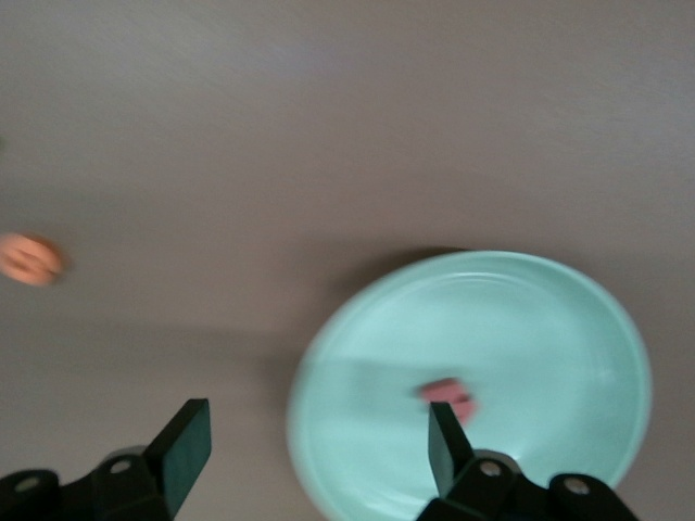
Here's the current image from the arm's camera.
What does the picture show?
A blurry view from a robot gripper shows a pale green plate with a small pink object on it, and a small orange object off to the left on a greyish surface.

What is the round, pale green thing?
It is a plate.

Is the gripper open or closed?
The gripper is open, with its two fingers spread apart.

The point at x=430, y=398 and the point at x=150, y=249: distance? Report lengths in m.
0.185 metres

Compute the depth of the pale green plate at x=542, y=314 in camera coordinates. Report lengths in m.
0.240 metres

